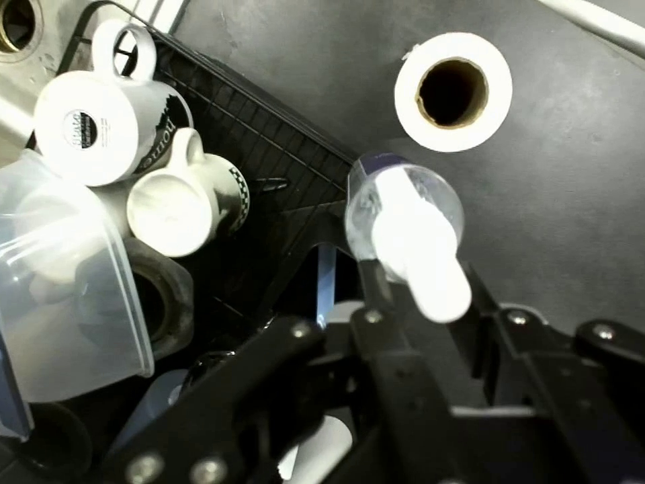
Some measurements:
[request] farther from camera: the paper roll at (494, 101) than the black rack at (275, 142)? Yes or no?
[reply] no
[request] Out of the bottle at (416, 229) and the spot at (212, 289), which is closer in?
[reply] bottle at (416, 229)
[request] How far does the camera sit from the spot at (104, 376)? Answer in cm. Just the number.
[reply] 37.4
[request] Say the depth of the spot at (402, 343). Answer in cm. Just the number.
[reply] 11.1
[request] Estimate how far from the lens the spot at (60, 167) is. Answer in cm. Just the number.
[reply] 38.9
